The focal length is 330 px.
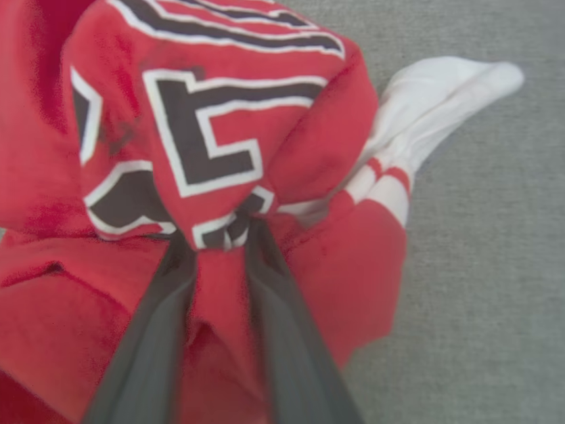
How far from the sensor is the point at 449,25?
0.16 metres

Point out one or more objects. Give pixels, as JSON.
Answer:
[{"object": "garment", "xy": [212, 116]}]

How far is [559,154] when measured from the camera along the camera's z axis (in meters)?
0.15

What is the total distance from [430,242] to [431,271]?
0.01 metres

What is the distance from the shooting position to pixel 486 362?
5.22 inches

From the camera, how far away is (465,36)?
0.523 ft

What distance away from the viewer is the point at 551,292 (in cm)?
13.7

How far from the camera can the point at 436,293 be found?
0.14m

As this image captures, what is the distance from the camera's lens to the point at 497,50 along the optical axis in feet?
0.52

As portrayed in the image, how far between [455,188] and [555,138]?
0.160 feet

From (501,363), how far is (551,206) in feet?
0.21

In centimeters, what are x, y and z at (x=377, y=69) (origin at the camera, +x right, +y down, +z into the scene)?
(4.3, -6.5, 15.5)

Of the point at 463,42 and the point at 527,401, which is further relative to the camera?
the point at 463,42

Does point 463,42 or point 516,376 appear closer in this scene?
point 516,376

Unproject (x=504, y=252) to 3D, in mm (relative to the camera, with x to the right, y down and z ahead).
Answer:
(86, 16, 139)

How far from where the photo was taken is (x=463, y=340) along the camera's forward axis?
0.13 m

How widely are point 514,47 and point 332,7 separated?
0.09m
